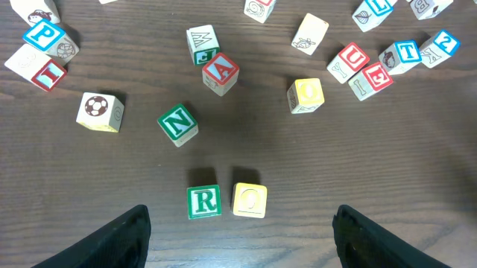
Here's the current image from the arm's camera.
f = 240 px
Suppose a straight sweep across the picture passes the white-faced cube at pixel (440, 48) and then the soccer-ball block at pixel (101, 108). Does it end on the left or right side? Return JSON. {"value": "left"}
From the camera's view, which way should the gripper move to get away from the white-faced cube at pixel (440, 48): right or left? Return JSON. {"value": "left"}
